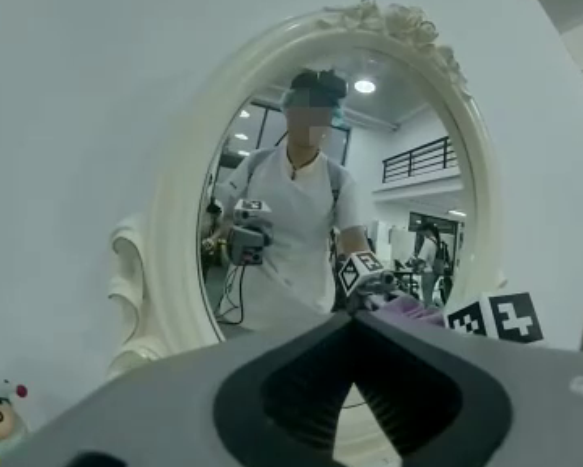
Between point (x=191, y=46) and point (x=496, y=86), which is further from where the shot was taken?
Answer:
Point (x=496, y=86)
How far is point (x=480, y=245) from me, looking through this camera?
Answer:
About 37.1 centimetres
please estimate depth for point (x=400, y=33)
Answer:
About 28.0 centimetres
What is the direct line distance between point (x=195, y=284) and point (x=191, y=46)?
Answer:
About 28.6 centimetres
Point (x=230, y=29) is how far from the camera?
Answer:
About 25.5 centimetres
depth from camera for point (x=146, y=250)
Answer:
About 25.3 centimetres
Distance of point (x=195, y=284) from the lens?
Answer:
About 28.5 centimetres
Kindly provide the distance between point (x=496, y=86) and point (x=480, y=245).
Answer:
About 36.2 centimetres
